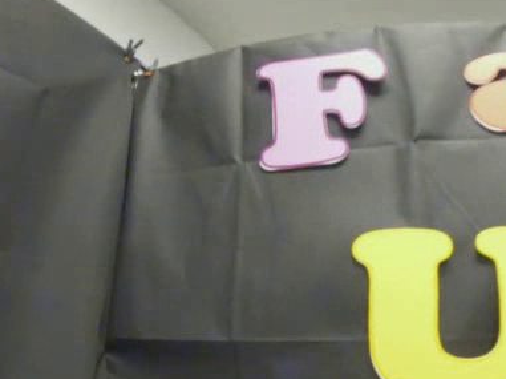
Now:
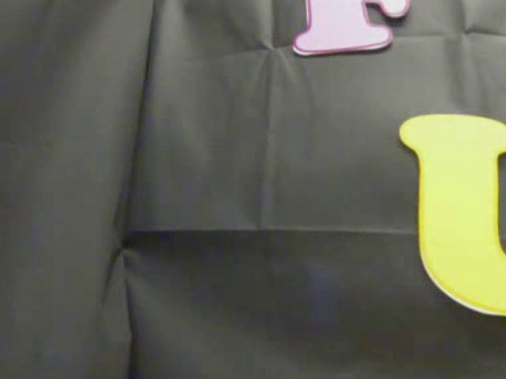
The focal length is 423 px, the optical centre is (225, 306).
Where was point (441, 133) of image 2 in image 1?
[388, 248]
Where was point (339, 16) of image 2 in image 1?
[302, 128]
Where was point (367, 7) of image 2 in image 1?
[327, 118]
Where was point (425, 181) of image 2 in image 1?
[374, 293]
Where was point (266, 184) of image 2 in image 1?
[235, 295]
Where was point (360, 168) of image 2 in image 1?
[318, 283]
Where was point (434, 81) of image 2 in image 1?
[385, 193]
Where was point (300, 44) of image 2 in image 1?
[266, 159]
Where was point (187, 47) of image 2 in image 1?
[164, 158]
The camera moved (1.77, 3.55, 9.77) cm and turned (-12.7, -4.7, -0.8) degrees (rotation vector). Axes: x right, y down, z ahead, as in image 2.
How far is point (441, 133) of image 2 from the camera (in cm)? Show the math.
Match in image 1: (388, 248)
Lens distortion: too large to triangulate
Depth ≈ 54.6 cm
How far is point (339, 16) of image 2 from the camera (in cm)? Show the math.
Match in image 1: (302, 128)
Lens distortion: too large to triangulate
Depth ≈ 62.5 cm
